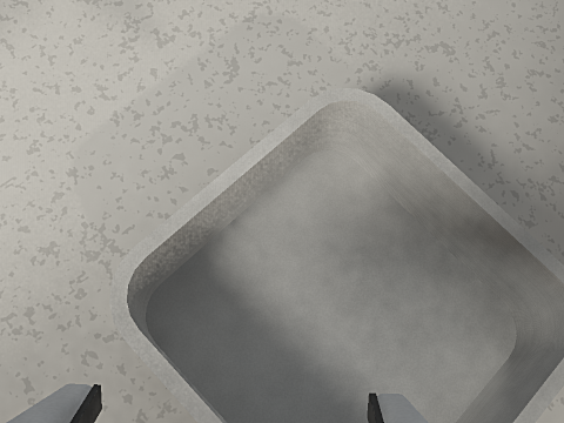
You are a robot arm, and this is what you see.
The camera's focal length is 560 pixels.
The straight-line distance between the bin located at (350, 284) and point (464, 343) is 6 cm.
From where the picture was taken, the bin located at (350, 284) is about 28 cm away.
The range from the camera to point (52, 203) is 28 cm.
